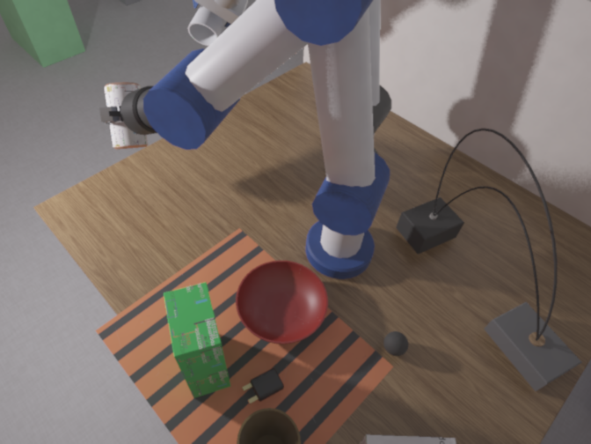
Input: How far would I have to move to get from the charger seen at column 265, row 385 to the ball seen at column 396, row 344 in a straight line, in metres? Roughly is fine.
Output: 0.23
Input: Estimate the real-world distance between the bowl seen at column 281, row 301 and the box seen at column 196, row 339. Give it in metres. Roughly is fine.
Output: 0.26
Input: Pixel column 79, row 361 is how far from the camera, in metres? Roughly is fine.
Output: 1.45
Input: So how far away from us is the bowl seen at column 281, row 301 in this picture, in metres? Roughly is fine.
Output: 0.80
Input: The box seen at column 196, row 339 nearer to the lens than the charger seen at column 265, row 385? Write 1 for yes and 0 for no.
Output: 1
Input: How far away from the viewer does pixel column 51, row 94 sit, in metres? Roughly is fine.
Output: 2.34
